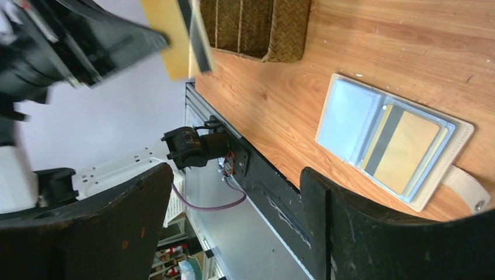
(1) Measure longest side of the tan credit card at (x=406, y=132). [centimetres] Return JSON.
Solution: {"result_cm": 8.4}
